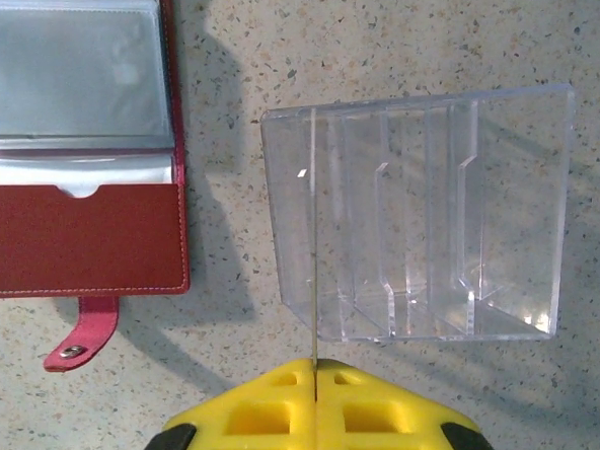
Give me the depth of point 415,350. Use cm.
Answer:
~23.5 centimetres
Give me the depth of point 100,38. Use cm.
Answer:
~17.8 centimetres
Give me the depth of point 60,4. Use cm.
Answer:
~17.6 centimetres
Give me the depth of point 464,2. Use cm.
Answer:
~18.9 centimetres
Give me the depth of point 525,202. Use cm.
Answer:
~21.3 centimetres
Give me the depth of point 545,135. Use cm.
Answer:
~20.5 centimetres
